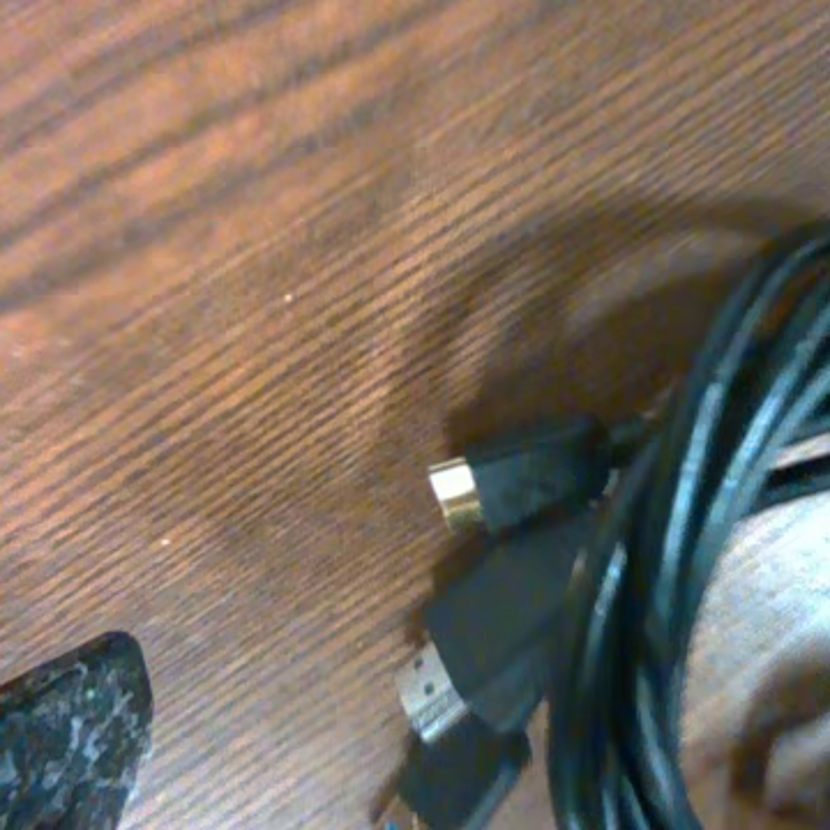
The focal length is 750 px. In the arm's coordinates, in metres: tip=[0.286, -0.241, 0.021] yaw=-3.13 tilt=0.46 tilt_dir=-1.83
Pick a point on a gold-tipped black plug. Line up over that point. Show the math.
Gold-tipped black plug: pixel (508, 483)
Going straight down, the gripper lands at: (501, 641)
Offset right in the picture: about 0.001 m
Offset up in the picture: about 0.023 m
Picture right, in the arm's axes = (cos(yaw), sin(yaw)) = (cos(-3.13), sin(-3.13)) = (-1.000, -0.012)
Picture up, in the arm's axes = (-sin(yaw), cos(yaw)) = (0.012, -1.000)
Move = offset right * picture right + offset up * picture up = 0.001 * (-1.000, -0.012) + 0.023 * (0.012, -1.000) = (-0.001, -0.023) m
Goal = tip + move = (0.286, -0.241) + (-0.001, -0.023) = (0.285, -0.264) m
Length of the move = sqrt((-0.001)^2 + (-0.023)^2) = 0.023 m
Lined up to begin with (within 0.02 m)? 0.023 >= 0.02, so no
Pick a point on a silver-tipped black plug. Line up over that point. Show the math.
Silver-tipped black plug: pixel (471, 646)
Going straight down, the gripper lands at: (501, 641)
Offset right in the picture: about -0.005 m
Offset up in the picture: about -0.001 m
Picture right, in the arm's axes = (cos(yaw), sin(yaw)) = (cos(-3.13), sin(-3.13)) = (-1.000, -0.012)
Picture up, in the arm's axes = (-sin(yaw), cos(yaw)) = (0.012, -1.000)
Move = offset right * picture right + offset up * picture up = -0.005 * (-1.000, -0.012) + (-0.001) * (0.012, -1.000) = (0.005, 0.001) m
Goal = tip + move = (0.286, -0.241) + (0.005, 0.001) = (0.291, -0.240) m
Length of the move = sqrt(0.005^2 + 0.001^2) = 0.005 m
Lined up to begin with (within 0.02 m)? 0.005 < 0.02, so yes
